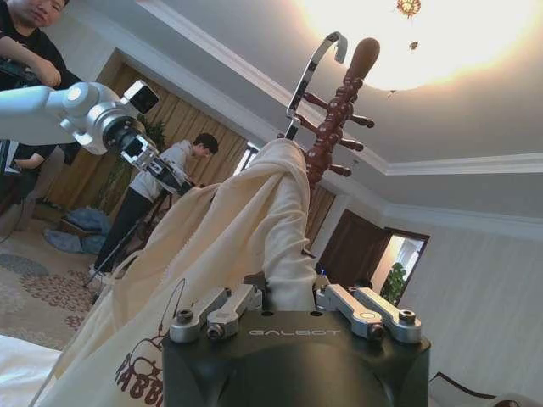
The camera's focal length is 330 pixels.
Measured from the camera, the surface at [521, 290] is 3269 millimetres away.
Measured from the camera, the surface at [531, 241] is 3406 millimetres away.
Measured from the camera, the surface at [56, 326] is 1989 millimetres away.
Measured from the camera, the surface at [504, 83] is 2161 millimetres away.
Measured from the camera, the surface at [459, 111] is 2649 millimetres away.
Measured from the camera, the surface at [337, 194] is 5450 millimetres away.
